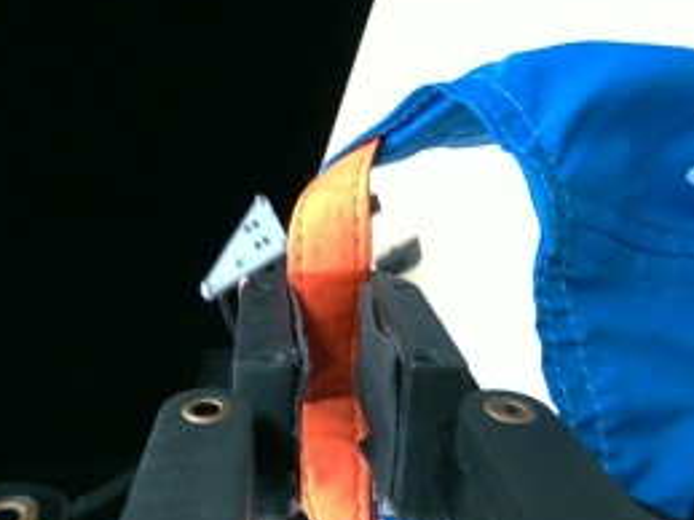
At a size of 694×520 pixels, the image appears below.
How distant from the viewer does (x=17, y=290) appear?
1.043m

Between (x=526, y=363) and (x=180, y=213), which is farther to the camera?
(x=180, y=213)

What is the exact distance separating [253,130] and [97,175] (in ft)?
1.170

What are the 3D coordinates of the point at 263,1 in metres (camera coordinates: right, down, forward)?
(-0.176, -0.537, 1.215)

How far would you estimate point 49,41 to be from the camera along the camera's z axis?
973 mm

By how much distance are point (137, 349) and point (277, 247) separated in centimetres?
92.5

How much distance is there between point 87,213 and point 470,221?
864 mm

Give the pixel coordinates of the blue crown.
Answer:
(687,269)

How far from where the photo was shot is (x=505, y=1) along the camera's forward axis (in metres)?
0.497

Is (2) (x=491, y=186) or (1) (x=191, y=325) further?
(1) (x=191, y=325)

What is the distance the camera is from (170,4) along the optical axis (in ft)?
3.584

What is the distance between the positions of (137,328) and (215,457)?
1250mm

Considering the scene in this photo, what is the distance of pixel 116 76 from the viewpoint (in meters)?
1.064

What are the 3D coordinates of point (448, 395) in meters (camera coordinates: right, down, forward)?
(0.013, 0.018, 0.080)

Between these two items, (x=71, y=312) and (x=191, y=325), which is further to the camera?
(x=191, y=325)

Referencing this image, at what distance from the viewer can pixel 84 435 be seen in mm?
1207

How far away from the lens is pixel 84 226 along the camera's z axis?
1.096 meters

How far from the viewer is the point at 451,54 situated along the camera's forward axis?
1.750 ft
